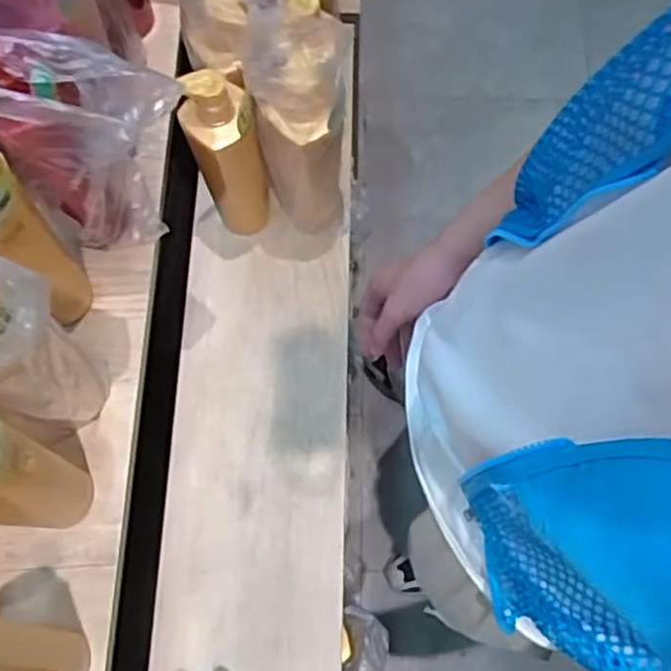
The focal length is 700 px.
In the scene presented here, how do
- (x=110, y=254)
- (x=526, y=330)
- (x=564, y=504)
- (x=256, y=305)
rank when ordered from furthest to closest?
(x=256, y=305)
(x=110, y=254)
(x=526, y=330)
(x=564, y=504)

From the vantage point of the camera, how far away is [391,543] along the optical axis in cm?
144.3

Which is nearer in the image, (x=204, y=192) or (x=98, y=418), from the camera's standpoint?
(x=98, y=418)

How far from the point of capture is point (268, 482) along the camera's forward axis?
79.7 cm

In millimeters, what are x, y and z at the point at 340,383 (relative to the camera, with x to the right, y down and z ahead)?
(7, 59, 837)

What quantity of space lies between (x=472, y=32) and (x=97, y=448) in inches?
64.73

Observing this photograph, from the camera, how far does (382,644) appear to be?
0.75 m

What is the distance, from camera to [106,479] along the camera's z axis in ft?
2.18

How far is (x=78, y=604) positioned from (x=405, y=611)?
35.98 inches

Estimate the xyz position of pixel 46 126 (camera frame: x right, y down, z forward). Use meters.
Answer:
(-0.214, -0.156, 0.548)

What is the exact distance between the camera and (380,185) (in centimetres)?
165.3

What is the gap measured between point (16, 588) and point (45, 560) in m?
0.03

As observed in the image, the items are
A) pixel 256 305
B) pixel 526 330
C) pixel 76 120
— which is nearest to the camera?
pixel 526 330

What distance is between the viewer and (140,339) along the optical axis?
2.373ft

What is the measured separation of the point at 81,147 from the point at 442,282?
1.024ft

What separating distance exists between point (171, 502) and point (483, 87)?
1470 millimetres

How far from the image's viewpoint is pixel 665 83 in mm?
279

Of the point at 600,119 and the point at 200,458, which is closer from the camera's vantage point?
the point at 600,119

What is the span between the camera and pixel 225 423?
827 millimetres

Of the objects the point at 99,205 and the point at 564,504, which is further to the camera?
the point at 99,205

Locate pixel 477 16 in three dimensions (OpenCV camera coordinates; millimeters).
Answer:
(392, -866, 1917)

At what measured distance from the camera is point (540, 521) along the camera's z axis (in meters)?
0.29

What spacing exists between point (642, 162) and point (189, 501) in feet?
2.08
